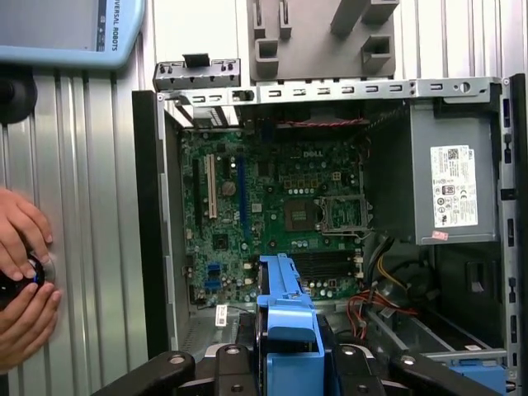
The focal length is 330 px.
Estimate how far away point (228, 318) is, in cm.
44.7
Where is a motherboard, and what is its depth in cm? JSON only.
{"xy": [262, 195], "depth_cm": 45.0}
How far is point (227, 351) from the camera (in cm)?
11.0
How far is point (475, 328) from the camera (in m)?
0.359
